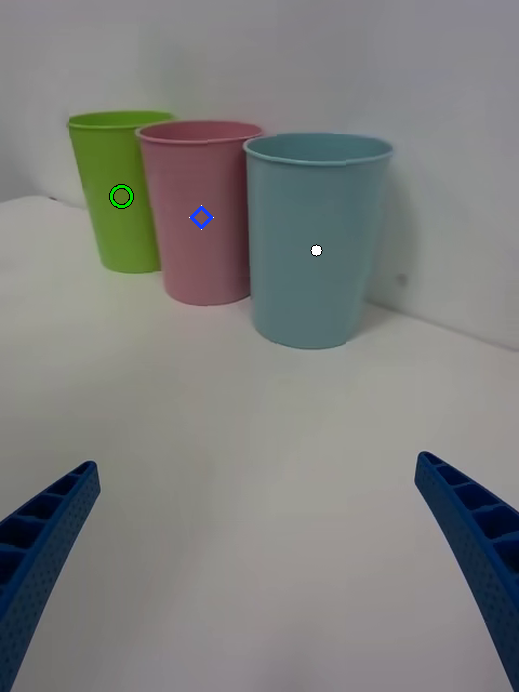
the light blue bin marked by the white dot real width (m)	0.149
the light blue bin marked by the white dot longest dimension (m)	0.265
